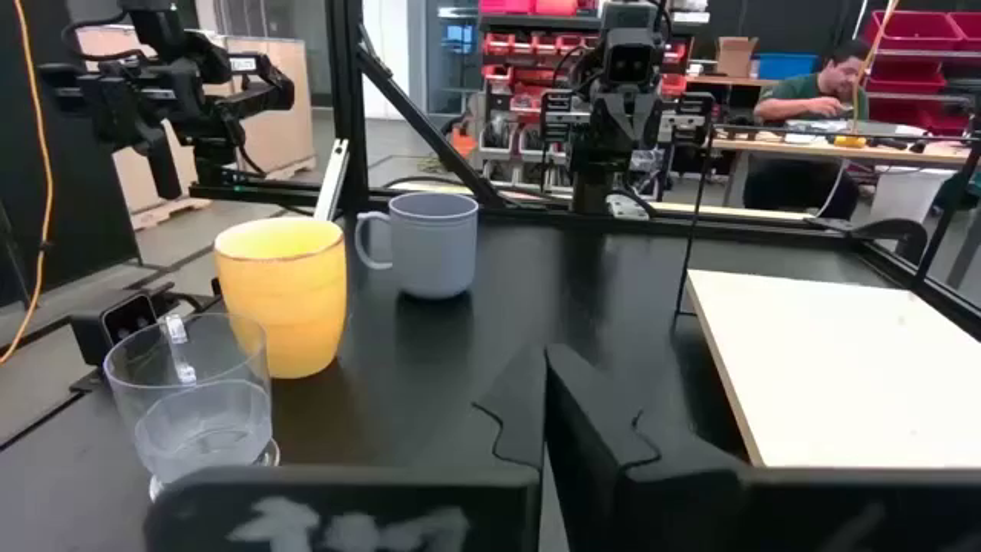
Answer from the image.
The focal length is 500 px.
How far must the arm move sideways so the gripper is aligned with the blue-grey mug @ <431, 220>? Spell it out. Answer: left sixty-eight millimetres
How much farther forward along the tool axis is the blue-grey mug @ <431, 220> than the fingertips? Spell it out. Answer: three hundred thirty-nine millimetres
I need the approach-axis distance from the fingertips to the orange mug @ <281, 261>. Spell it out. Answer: two hundred millimetres
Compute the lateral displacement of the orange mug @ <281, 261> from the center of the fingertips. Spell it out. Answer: left one hundred forty-six millimetres
